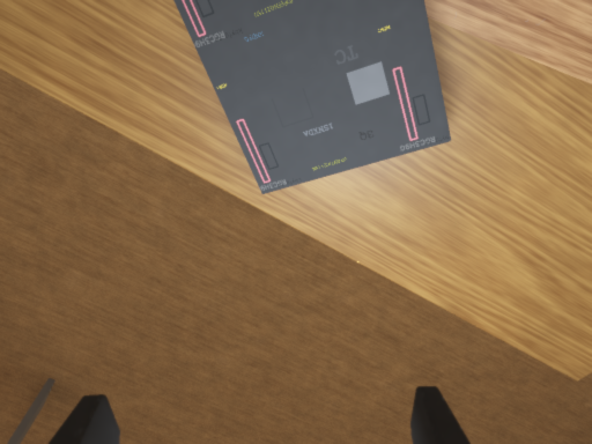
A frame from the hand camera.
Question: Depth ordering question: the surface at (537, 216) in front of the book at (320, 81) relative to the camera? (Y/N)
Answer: N.

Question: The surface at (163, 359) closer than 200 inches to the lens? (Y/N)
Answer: Y.

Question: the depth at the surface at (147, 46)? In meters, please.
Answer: Somewhere near 0.344 meters.

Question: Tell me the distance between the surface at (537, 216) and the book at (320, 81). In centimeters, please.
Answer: Looks like 22.9 centimeters.

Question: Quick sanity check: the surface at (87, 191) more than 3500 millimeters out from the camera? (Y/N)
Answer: N.

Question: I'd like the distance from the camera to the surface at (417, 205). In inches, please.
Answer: Around 15.8 inches.

